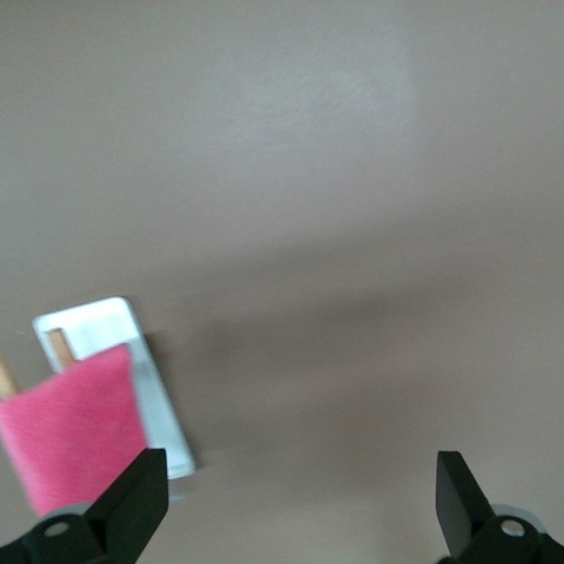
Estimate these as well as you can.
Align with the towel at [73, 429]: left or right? left
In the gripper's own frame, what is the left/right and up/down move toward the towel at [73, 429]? 0.221 meters left, 0.085 meters down
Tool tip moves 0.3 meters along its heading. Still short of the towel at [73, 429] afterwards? no
